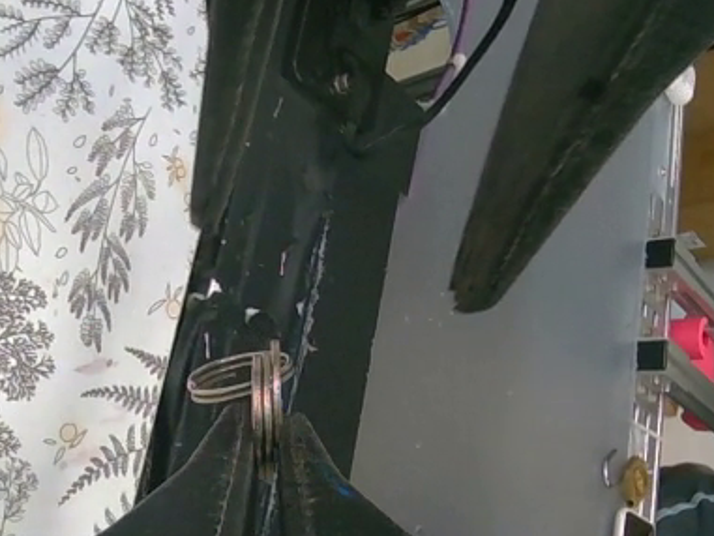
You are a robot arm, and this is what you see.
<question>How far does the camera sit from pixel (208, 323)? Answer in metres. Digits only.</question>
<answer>0.341</answer>
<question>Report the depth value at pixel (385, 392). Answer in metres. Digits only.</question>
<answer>0.432</answer>
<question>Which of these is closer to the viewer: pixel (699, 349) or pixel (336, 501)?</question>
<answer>pixel (336, 501)</answer>
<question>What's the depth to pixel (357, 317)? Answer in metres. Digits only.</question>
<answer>0.416</answer>
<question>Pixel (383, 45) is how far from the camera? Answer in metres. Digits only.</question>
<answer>0.453</answer>
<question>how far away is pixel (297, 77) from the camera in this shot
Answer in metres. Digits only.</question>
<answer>0.396</answer>
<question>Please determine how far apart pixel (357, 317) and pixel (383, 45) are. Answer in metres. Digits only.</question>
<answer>0.164</answer>
